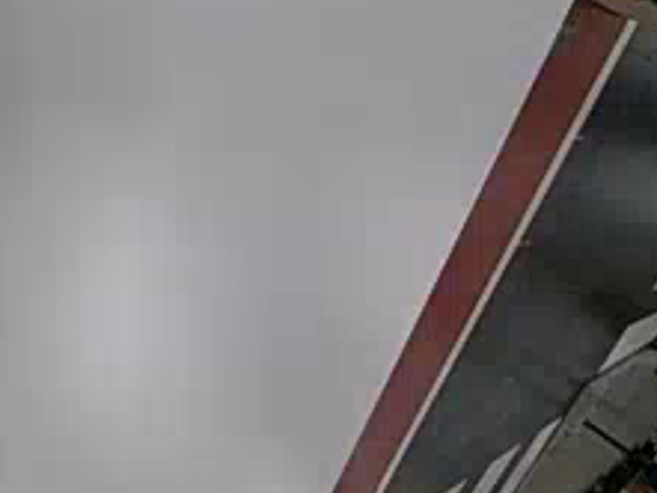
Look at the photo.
Depth of pixel (233, 360) from the viewer?
(1) 0.26 m
(2) 0.38 m
2

What distance is pixel (10, 40) from the camera at?
(1) 0.20 m
(2) 0.78 m
(3) 0.31 m
(4) 0.49 m
1

Find the real distance, not the image one, between pixel (43, 423) and pixel (417, 491).
(1) 4.03 m
(2) 2.16 m
(3) 1.16 m
(4) 7.52 m
1

Can you tell if pixel (417, 491) is closer to the camera than pixel (453, 337)?
(1) No
(2) Yes
1

Is pixel (43, 423) farther from the camera than pixel (613, 188), or is it the other way around?
(1) pixel (613, 188)
(2) pixel (43, 423)
1

